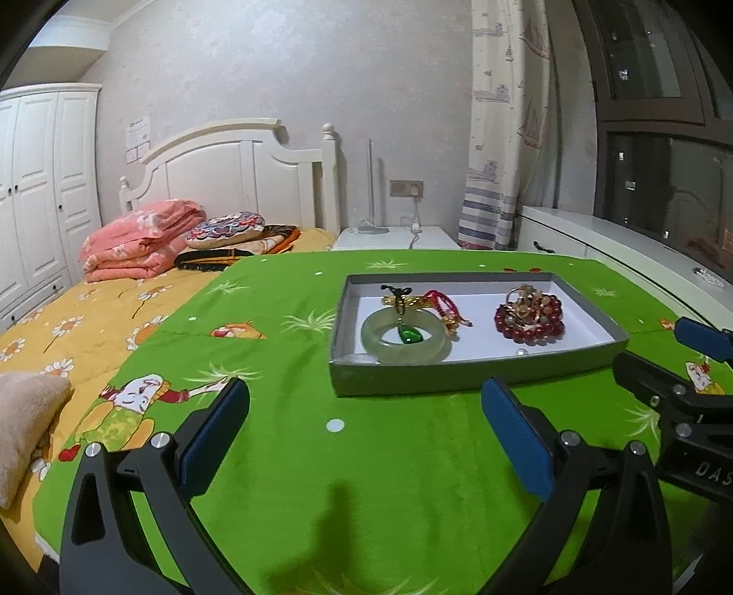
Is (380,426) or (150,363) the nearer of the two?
(380,426)

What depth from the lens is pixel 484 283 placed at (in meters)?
0.35

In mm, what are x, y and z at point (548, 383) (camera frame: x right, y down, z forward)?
(159, 71, 201)

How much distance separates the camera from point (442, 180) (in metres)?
1.35

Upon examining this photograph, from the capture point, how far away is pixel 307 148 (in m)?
1.30

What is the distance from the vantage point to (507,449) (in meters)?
0.09

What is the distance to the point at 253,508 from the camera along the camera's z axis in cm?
12.2

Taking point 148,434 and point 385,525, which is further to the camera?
point 148,434

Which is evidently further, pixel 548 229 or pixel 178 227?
pixel 178 227

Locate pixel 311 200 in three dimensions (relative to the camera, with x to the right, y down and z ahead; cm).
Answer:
(-27.9, -52.2, 138.9)

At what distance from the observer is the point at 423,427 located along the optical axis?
180 mm

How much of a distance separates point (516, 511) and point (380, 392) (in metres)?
0.13

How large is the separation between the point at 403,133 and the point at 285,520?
4.965 ft

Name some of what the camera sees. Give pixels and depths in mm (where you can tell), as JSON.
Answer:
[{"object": "green bedspread", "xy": [367, 458], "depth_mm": 160}, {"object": "smooth pale jade bangle", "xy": [403, 337]}]

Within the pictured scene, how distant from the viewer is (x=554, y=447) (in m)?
0.06

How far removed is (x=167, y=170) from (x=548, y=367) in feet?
6.42

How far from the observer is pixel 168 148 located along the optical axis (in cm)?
122.4

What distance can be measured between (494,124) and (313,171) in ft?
2.98
